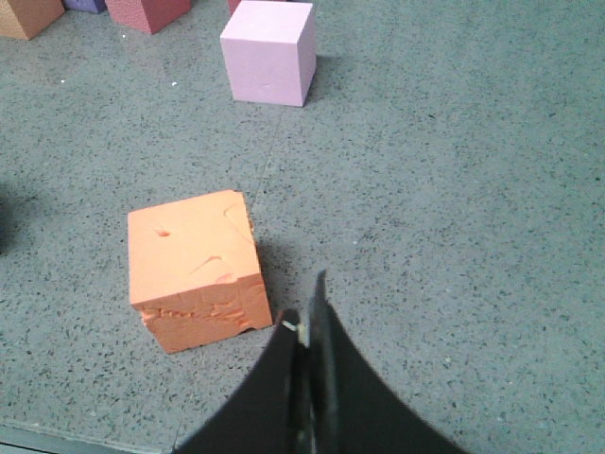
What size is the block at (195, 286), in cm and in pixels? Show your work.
Physical size: about 8.1 cm
Edge pixels: (176, 202), (208, 342)
Apparent size = sqrt((208 - 176)^2 + (342 - 202)^2) = 144 px
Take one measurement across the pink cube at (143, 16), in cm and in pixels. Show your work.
Physical size: about 7.2 cm
Edge pixels: (111, 16), (179, 16)
Apparent size = 179 - 111 = 68 px
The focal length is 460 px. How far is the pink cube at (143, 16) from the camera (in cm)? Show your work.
Distance from the camera = focal length * physical size / apparent size = 460 * 7.2 / 68 = 48.7 cm
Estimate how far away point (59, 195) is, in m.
0.352
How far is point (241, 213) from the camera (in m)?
0.253
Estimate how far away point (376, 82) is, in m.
0.416
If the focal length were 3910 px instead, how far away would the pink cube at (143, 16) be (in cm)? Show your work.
Distance from the camera = focal length * physical size / apparent size = 3910 * 7.2 / 68 = 414.0 cm
